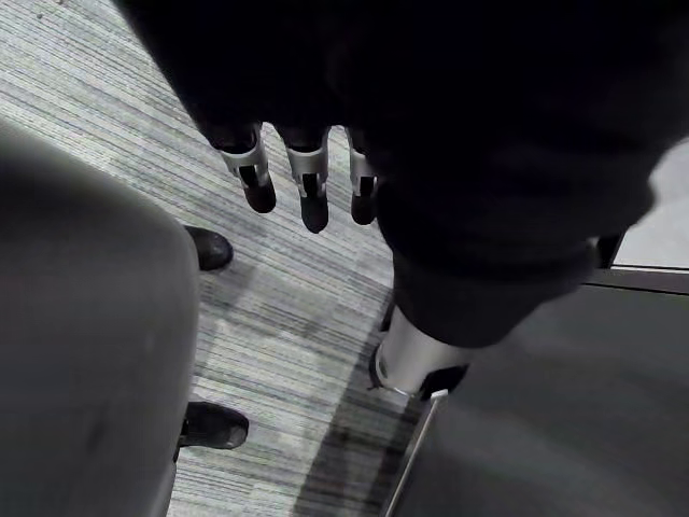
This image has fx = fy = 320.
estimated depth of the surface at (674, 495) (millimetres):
178
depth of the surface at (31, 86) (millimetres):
429
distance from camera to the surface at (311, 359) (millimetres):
589
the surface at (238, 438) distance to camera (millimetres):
539
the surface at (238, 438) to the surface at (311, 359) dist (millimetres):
172
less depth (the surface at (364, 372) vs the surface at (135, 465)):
surface at (135, 465)
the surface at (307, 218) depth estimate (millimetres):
171
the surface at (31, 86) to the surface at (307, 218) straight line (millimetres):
530
